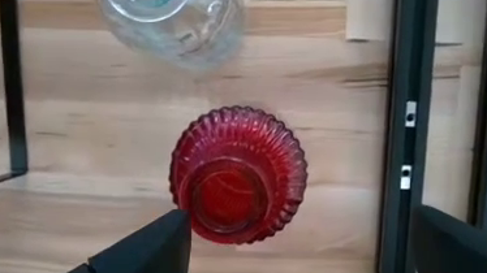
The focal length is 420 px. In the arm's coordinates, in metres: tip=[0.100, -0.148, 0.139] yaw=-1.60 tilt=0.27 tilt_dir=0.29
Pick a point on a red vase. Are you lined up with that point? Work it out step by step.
Red vase: pixel (237, 174)
Spot straight below the gripper: (302, 189)
Error right in the image: about -0.022 m
Error up in the image: about 0.007 m
Image right, in the arm's axes = (cos(yaw), sin(yaw)) = (cos(-1.60), sin(-1.60)) = (-0.029, -1.000)
Image up, in the arm's axes = (-sin(yaw), cos(yaw)) = (1.000, -0.029)
Move = error right * image right + error up * image up = -0.022 * (-0.029, -1.000) + 0.007 * (1.000, -0.029) = (0.008, 0.022) m
New position = tip + move = (0.100, -0.148) + (0.008, 0.022) = (0.108, -0.126) m
Length of the move = sqrt(0.008^2 + 0.022^2) = 0.023 m
Lined up (within 0.02 m)? 0.023 >= 0.02, so no
